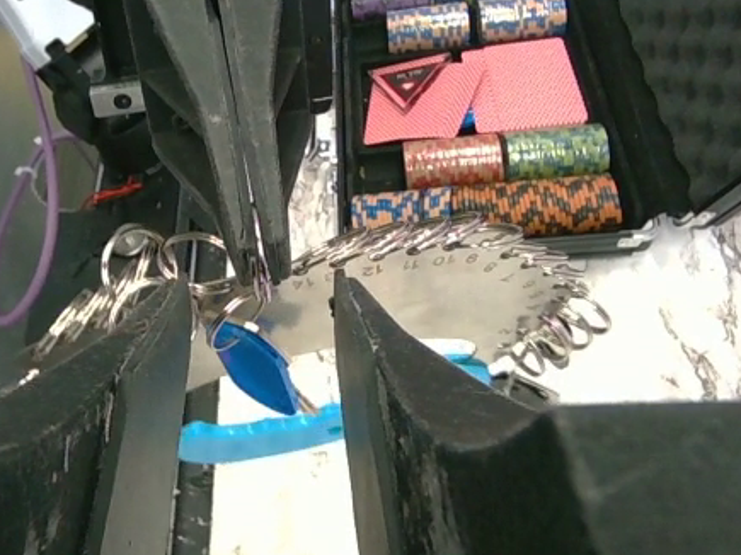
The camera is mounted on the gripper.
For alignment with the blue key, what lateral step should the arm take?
left 2 mm

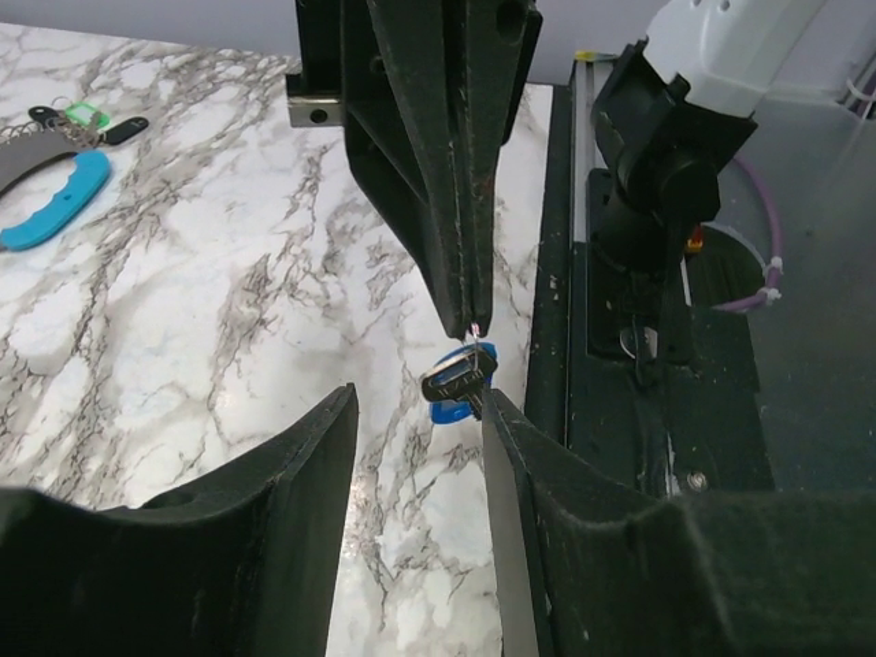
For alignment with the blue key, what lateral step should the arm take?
right 11 mm

